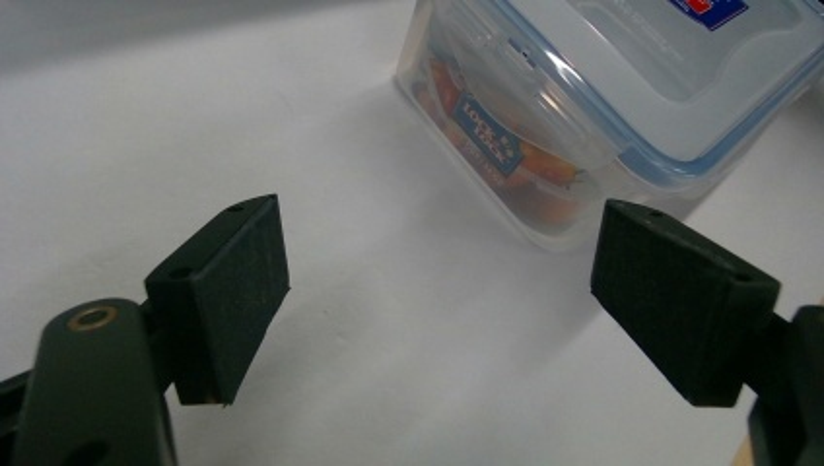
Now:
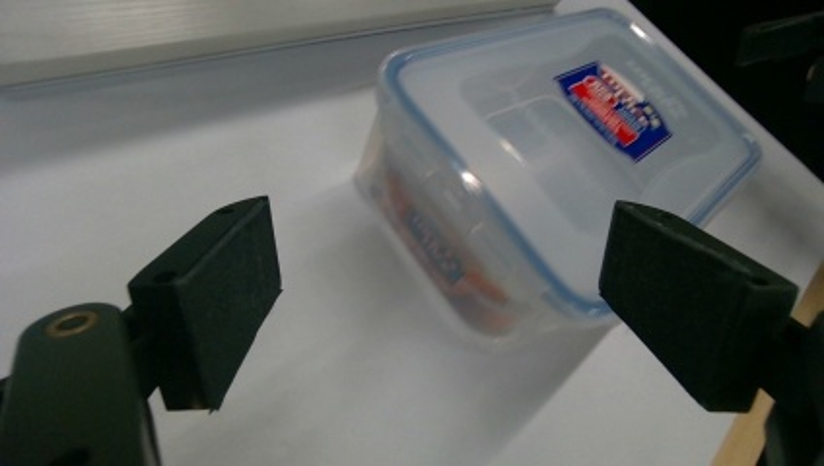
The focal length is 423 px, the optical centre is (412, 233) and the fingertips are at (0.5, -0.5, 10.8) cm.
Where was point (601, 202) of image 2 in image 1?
[678, 65]
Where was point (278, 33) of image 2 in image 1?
out of view
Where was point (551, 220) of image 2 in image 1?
[626, 79]
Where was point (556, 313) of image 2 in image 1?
[639, 181]
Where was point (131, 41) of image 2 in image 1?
out of view
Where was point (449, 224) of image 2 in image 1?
[507, 98]
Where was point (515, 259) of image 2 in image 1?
[590, 119]
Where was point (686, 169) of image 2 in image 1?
[766, 43]
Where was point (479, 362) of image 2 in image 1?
[536, 264]
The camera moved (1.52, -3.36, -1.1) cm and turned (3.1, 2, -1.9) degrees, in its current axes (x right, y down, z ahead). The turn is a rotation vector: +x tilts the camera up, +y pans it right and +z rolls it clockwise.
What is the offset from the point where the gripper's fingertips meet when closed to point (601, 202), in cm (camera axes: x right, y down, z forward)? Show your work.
Same point in image 1: (678, 65)
Lens distortion: small
Corrected for the turn = (678, 65) rotated by (-3.1, -2, 1.9) degrees = (658, 102)
Shift in y = 102 - 202 = -100 px
Pixels from centre = 102 - 233 = -131 px
Depth = (focal length × move down - pixels from centre × move ahead) / shift = (423 × (-3.36) - (-131) × (-1.1)) / (-100) = (-1421.28 - 144.1) / (-100) = -1565.38 / (-100) = 15.7 cm
Right of the camera = (x - centre x) × depth / focal length = (601 - 412) × 15.7 / 423 = 7.0 cm
Down from the camera = (y - centre y) × depth / focal length = (202 - 233) × 15.7 / 423 = -1.2 cm
From the fingertips = (right, down, depth) - fingertips = (7.0, -1.2, 15.7) - (0.5, -0.5, 10.8) = (6.5, -0.7, 4.9) cm
Between the fingers? no
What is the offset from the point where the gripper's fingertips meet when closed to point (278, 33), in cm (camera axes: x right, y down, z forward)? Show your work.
Same point in image 1: out of view, so can't triangulate
Depth by eye ≈ 22.7 cm
Right of the camera = (x - centre x) × depth / focal length = (278 - 412) × 22.7 / 423 = -7.2 cm
Down from the camera = (y - centre y) × depth / focal length = (33 - 233) × 22.7 / 423 = -10.7 cm
From the fingertips = (right, down, depth) - fingertips = (-7.2, -10.7, 22.7) - (0.5, -0.5, 10.8) = (-7.7, -10.2, 11.9) cm
Between the fingers? no
